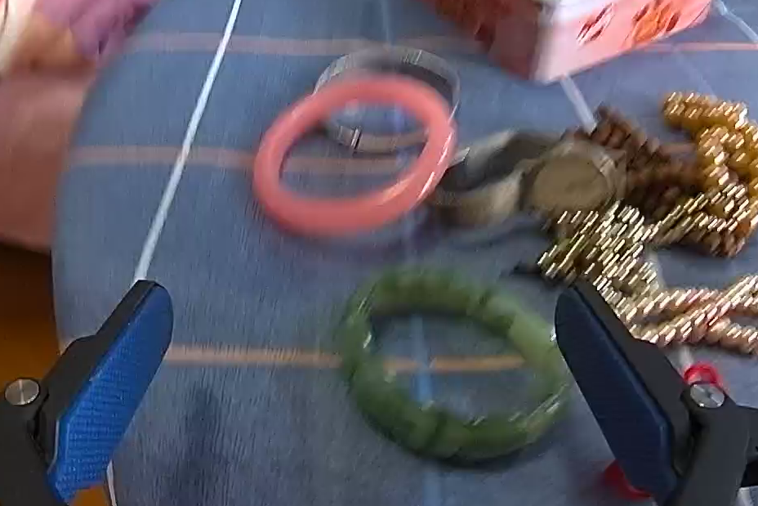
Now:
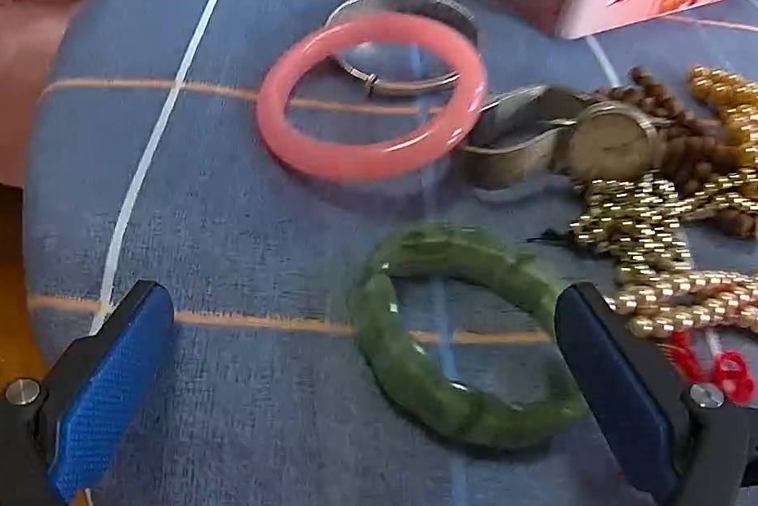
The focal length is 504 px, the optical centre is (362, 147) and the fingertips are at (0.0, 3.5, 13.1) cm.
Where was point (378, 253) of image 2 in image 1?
[359, 296]
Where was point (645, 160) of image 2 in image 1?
[607, 194]
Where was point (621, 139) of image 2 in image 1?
[582, 178]
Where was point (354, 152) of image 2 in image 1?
[339, 209]
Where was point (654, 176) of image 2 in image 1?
[621, 205]
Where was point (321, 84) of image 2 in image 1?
[311, 145]
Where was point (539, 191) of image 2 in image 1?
[509, 230]
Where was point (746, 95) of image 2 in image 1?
[717, 116]
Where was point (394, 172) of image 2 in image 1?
[375, 224]
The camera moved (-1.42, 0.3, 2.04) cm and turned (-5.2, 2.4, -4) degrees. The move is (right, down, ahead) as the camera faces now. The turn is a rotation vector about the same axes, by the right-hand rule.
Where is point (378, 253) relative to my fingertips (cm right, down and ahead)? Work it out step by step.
In image 1: (359, 296)
Lens distortion: small
Corrected for the turn = (359, 296) rotated by (5.2, -2.4, 4) degrees = (330, 246)
Disparity in x = 330 - 378 = -48 px
Pixels from centre = 330 - 362 = -32 px
Depth = (focal length * move right - pixels from centre * move ahead) / disparity = (504 * (-1.42) - (-32) * 2.04) / (-48) = (-715.68 - (-65.28)) / (-48) = -650.4 / (-48) = 13.5 cm
Right of the camera = (x - centre x) * depth / focal length = (378 - 362) * 13.5 / 504 = 0.4 cm
Down from the camera = (y - centre y) * depth / focal length = (253 - 147) * 13.5 / 504 = 2.8 cm
Offset = (right, down, depth) - fingertips = (0.4, 2.8, 13.5) - (0.0, 3.5, 13.1) = (0.4, -0.7, 0.4) cm
Between the fingers? maybe
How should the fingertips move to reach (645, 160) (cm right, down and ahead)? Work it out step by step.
In image 1: (607, 194)
Lens distortion: too large to triangulate
Estimated depth: about 14.7 cm
Right of the camera: about 9.3 cm
Down from the camera: about 0.4 cm
Offset = (right, down, depth) - fingertips = (9.3, 0.4, 14.7) - (0.0, 3.5, 13.1) = (9.3, -3.1, 1.6) cm
Between the fingers? no
